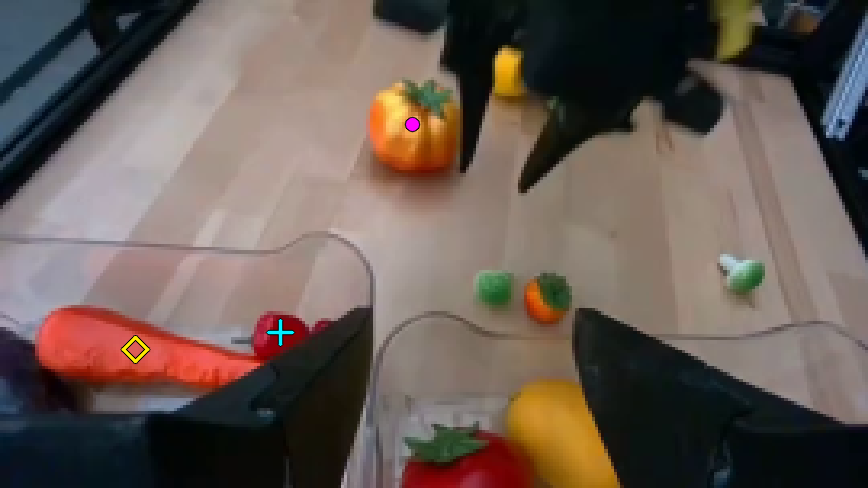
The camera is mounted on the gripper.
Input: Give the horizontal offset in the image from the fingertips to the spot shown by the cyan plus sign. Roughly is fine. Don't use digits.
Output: Left: eleven centimetres
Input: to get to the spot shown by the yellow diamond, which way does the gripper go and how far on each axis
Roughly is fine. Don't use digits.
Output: Left: eighteen centimetres, down: eight centimetres, forward: twelve centimetres
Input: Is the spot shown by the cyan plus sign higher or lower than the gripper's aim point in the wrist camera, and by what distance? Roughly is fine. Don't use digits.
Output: Down: nine centimetres
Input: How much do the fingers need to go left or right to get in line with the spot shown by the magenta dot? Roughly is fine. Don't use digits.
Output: Left: three centimetres
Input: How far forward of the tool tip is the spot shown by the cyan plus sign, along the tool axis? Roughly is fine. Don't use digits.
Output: Fourteen centimetres
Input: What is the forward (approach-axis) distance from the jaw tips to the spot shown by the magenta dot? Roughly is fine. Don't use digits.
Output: Twenty-six centimetres
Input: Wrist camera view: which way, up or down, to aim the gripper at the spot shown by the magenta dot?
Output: Up
